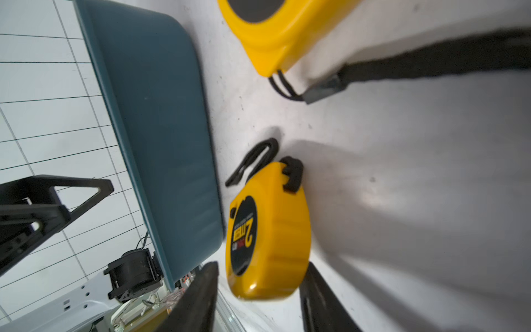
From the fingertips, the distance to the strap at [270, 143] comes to 63 millimetres.
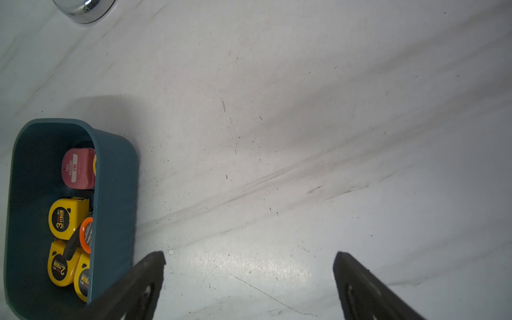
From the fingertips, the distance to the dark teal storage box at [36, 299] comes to 380 millimetres.
